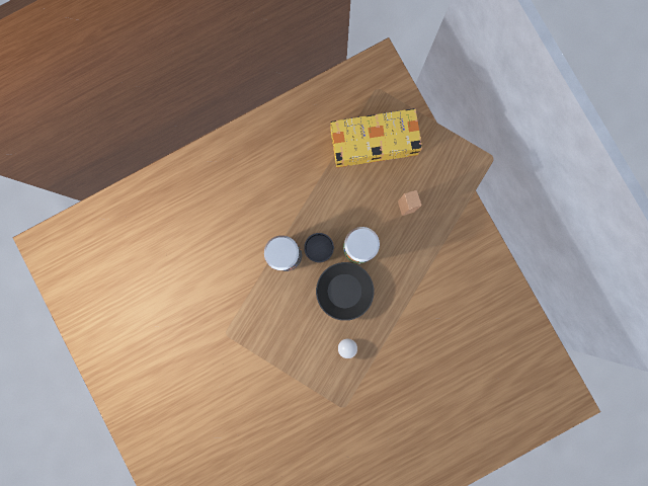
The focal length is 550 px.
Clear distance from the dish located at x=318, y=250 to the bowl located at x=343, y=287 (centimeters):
1.7
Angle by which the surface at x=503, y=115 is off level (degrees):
90
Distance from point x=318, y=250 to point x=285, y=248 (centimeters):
13.4
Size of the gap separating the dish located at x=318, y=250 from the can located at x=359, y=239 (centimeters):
2.0
